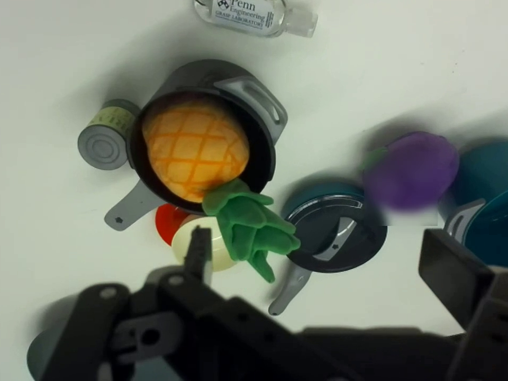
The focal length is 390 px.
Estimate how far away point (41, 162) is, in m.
0.409
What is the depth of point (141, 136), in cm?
30.7
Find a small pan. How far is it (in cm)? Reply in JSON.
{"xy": [334, 233], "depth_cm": 40.2}
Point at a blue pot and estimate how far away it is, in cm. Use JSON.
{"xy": [507, 164], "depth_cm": 34.2}
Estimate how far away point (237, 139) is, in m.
0.298
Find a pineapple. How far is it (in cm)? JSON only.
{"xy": [196, 150], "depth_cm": 28.4}
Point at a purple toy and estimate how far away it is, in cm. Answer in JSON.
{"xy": [412, 169], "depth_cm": 34.0}
